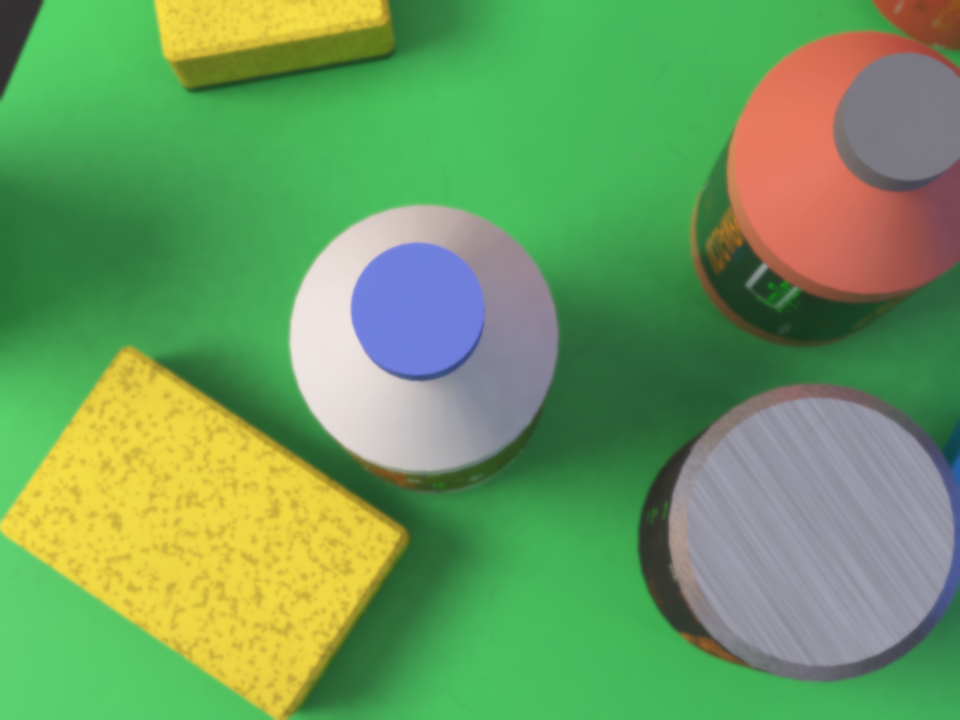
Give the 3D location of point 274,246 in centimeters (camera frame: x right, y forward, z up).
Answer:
(-6.3, 60.6, 3.5)

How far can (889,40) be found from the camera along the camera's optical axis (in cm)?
49.7

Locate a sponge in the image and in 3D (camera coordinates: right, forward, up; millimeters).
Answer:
(206, 534), at (-78, 562, -50)

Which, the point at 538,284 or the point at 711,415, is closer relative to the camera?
the point at 538,284

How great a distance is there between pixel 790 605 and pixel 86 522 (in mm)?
205

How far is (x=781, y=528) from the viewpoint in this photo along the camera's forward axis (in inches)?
19.13

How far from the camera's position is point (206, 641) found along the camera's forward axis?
1.832 ft

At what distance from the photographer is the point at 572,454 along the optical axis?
1.963ft

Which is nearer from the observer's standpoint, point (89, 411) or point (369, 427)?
point (369, 427)

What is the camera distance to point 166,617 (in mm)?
559

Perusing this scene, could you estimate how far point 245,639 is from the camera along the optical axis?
558 mm

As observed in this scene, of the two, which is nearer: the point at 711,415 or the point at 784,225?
the point at 784,225

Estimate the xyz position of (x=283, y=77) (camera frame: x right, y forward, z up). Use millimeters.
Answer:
(-61, 611, 88)

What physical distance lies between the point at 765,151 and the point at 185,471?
0.191 m

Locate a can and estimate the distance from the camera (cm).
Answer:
(804,535), 48.6 cm

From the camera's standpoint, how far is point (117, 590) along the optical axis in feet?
1.837

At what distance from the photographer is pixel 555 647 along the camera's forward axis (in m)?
0.591

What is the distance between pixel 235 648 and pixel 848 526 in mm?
180

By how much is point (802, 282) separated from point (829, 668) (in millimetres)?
98
